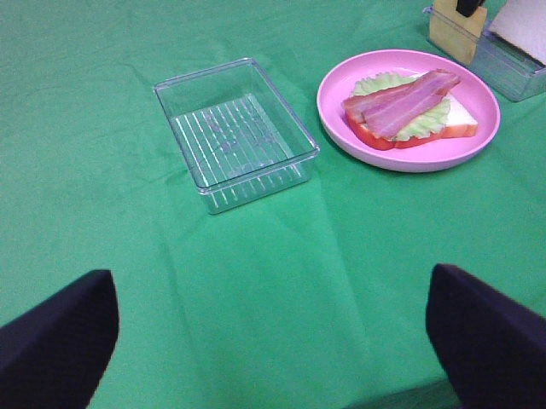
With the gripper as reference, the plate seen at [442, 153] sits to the right.
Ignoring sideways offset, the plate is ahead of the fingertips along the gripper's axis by 35.6cm.
